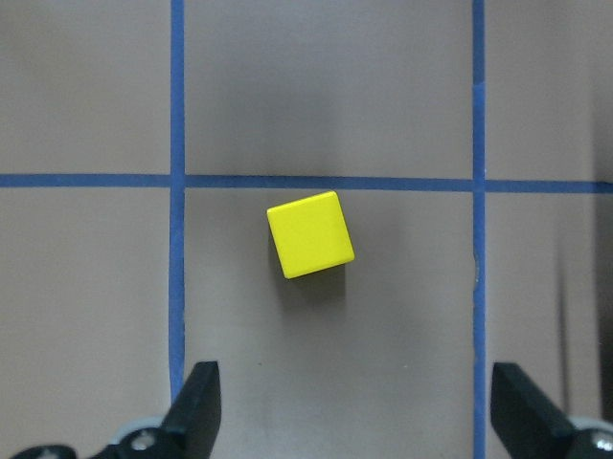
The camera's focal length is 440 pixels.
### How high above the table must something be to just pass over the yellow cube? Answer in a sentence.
Its top is 4.4 centimeters up.

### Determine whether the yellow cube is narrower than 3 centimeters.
No.

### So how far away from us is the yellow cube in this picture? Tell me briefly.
Estimated at 29.5 centimeters.

